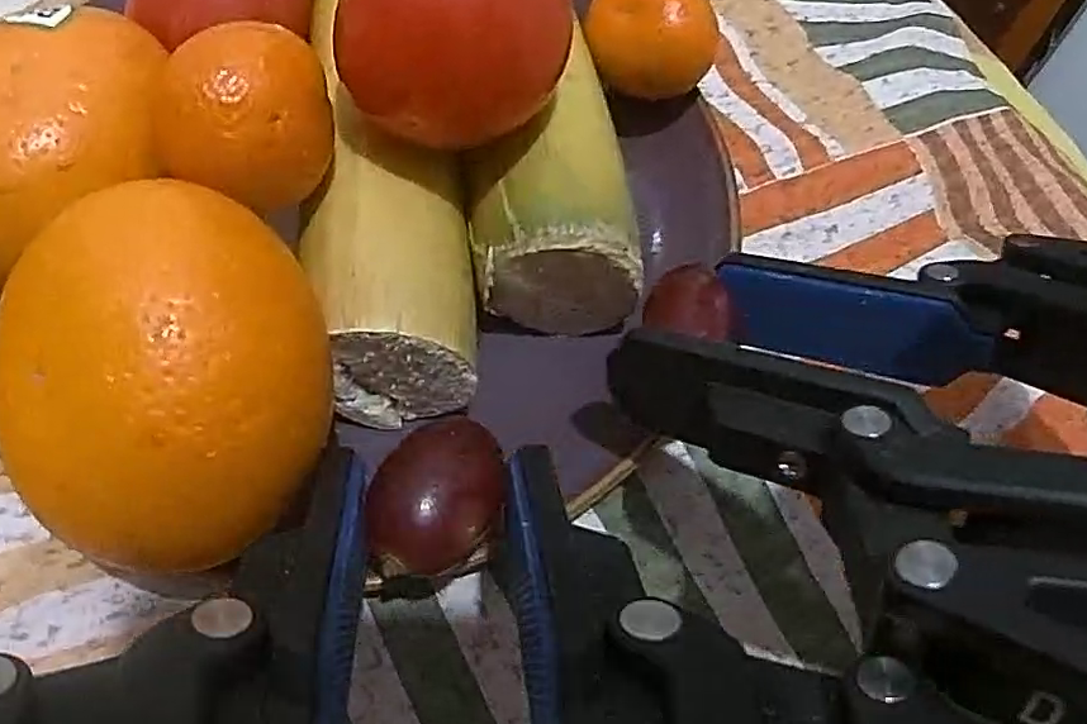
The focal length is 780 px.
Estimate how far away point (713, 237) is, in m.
0.170
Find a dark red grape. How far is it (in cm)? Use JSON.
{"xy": [437, 491], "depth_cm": 11.3}
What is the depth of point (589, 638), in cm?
7.7
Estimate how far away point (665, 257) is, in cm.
17.2
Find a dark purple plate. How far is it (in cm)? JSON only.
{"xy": [682, 205], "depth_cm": 17.8}
